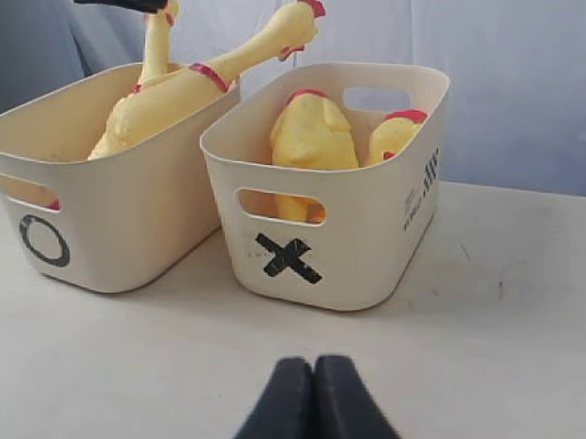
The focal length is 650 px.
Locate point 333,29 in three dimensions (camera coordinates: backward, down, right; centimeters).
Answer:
(-84.9, -24.4, 5.3)

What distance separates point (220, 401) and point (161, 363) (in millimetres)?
70

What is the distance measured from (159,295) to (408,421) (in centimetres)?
26.8

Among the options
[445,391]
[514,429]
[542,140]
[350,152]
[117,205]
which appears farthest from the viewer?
[542,140]

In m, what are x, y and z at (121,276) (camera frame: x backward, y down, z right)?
(-0.607, 0.052, -0.157)

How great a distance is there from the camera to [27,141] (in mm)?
625

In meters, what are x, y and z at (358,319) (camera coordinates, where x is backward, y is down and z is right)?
(-0.557, 0.086, 0.056)

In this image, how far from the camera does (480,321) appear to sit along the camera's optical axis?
21.25 inches

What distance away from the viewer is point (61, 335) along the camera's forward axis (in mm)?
578

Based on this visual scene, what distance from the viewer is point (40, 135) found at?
2.085ft

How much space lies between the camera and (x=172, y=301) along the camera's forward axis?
0.60 meters

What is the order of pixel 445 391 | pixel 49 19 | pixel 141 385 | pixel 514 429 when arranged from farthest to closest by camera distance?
pixel 49 19, pixel 141 385, pixel 445 391, pixel 514 429

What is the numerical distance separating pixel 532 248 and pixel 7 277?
20.30 inches

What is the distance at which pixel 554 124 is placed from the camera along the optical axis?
0.78 meters

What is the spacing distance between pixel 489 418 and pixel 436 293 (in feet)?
0.47

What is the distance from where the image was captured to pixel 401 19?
0.80 metres

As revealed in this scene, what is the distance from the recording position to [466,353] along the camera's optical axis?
0.51 m

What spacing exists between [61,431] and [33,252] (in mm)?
208

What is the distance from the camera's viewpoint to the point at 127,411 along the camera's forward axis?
492mm

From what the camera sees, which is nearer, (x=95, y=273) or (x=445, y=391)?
(x=445, y=391)

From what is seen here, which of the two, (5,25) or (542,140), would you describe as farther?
(5,25)

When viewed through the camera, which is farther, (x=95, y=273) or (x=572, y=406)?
(x=95, y=273)

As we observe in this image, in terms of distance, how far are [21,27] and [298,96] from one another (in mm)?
713
